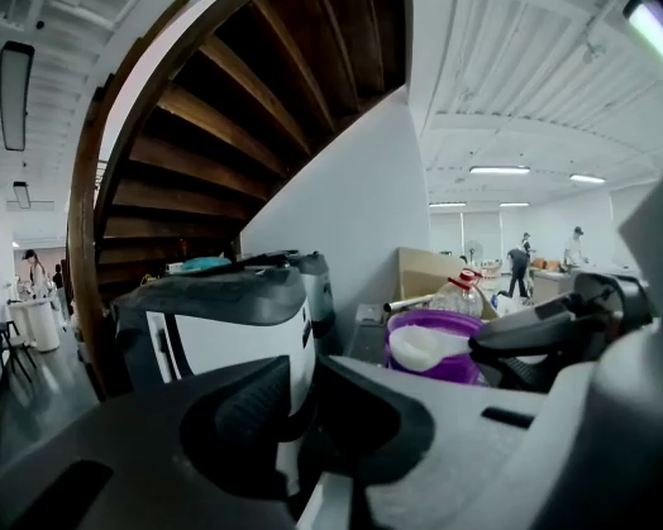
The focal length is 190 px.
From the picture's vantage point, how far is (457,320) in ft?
1.058

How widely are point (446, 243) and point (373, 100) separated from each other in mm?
5468

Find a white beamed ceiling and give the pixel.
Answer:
(524, 91)

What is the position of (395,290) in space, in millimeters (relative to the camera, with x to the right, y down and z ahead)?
(488, 192, 1435)

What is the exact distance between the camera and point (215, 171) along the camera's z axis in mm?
991

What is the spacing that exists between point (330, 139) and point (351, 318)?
4.976 feet

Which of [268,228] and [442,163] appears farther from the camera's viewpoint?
[442,163]

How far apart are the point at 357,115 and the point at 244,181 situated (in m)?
1.055

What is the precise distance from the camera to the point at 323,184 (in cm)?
151.9

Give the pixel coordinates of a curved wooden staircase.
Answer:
[257, 77]

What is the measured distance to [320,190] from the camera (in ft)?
5.023

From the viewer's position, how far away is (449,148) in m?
2.559

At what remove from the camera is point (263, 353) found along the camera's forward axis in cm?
40.9

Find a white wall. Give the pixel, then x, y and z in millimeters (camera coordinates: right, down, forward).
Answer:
(339, 210), at (73, -447, 1541)

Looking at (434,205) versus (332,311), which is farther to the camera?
(434,205)

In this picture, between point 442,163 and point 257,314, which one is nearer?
point 257,314

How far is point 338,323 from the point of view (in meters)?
1.656

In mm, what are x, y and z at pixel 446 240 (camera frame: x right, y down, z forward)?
(3594, -734, 5621)

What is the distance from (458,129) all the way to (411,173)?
1.203m

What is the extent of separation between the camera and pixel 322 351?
1.099 m
